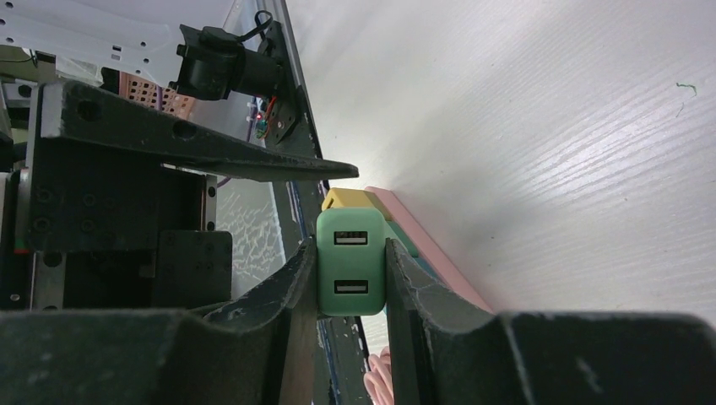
[request] The teal plug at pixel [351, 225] is the goal; which way does the pink strip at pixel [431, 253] move relative to the camera: farther or closer?
a: farther b: closer
[reply] b
[request] The gripper should line up with the pink strip; which way should it move sideways?
a: left b: right
[reply] b
